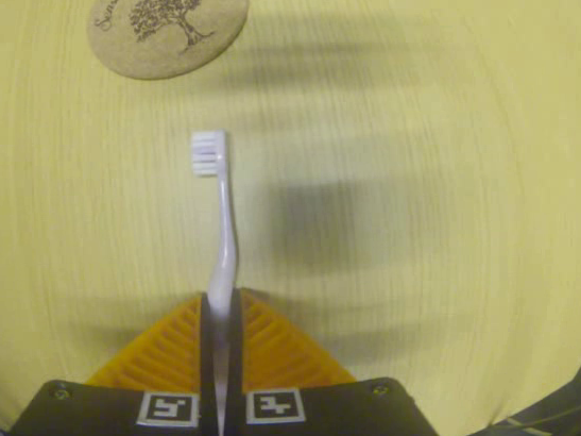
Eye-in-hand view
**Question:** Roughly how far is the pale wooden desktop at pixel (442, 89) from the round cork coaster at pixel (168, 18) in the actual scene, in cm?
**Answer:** 15.4

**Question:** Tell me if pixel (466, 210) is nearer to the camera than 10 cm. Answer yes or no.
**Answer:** no

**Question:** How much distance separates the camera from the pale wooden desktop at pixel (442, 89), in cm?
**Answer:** 15.7

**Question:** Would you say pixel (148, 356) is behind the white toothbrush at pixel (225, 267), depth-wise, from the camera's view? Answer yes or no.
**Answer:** no

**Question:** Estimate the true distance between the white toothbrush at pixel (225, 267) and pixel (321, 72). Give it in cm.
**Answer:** 11.5

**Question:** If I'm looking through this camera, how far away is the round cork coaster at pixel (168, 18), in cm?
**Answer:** 14.3

